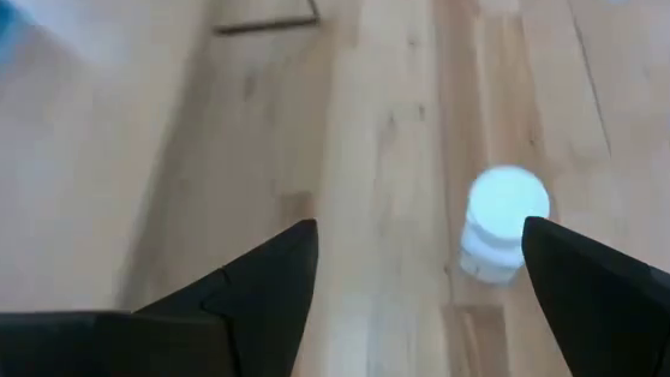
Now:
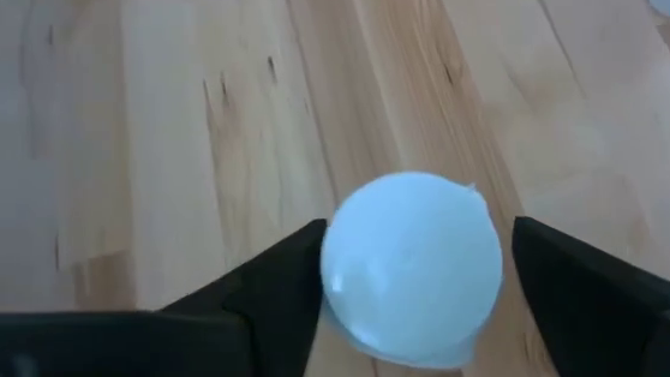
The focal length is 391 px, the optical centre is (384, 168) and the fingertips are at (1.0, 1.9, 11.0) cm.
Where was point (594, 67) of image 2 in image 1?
[624, 158]
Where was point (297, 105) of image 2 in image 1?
[433, 138]
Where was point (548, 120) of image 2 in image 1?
[587, 180]
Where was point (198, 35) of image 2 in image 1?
[380, 81]
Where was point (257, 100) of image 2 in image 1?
[409, 129]
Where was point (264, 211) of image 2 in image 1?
[402, 198]
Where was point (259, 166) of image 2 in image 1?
[404, 169]
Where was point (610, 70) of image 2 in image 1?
[634, 162]
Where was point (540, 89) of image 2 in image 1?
[587, 161]
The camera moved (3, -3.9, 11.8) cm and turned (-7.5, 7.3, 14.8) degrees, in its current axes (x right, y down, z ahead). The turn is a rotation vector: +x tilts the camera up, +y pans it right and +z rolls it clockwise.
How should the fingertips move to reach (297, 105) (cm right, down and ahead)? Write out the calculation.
Same point in image 1: (433, 138)
Lens distortion: small
Corrected for the turn = (433, 138) rotated by (7.5, -7.3, -14.8) degrees = (368, 81)
Shift in x = 368 - 297 = 71 px
Pixels from centre = 368 - 384 = -16 px
Depth = (focal length * move right - pixels from centre * move ahead) / shift = (391 * 3 - (-16) * 11.8) / 71 = (1173 - (-188.8)) / 71 = 1361.8 / 71 = 19.2 cm
Right of the camera = (x - centre x) * depth / focal length = (297 - 384) * 19.2 / 391 = -4.3 cm
Down from the camera = (y - centre y) * depth / focal length = (105 - 168) * 19.2 / 391 = -3.1 cm
Offset = (right, down, depth) - fingertips = (-4.3, -3.1, 19.2) - (1.0, 1.9, 11.0) = (-5.3, -5.0, 8.2) cm
Between the fingers? no
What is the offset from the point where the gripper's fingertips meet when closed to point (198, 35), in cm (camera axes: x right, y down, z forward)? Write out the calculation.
Same point in image 1: (380, 81)
Lens distortion: small
Corrected for the turn = (380, 81) rotated by (7.5, -7.3, -14.8) degrees = (299, 35)
Shift in x = 299 - 198 = 101 px
Pixels from centre = 299 - 384 = -85 px
Depth = (focal length * move right - pixels from centre * move ahead) / shift = (391 * 3 - (-85) * 11.8) / 101 = (1173 - (-1003)) / 101 = 2176 / 101 = 21.5 cm
Right of the camera = (x - centre x) * depth / focal length = (198 - 384) * 21.5 / 391 = -10.2 cm
Down from the camera = (y - centre y) * depth / focal length = (35 - 168) * 21.5 / 391 = -7.3 cm
Offset = (right, down, depth) - fingertips = (-10.2, -7.3, 21.5) - (1.0, 1.9, 11.0) = (-11.2, -9.2, 10.5) cm
Between the fingers? no
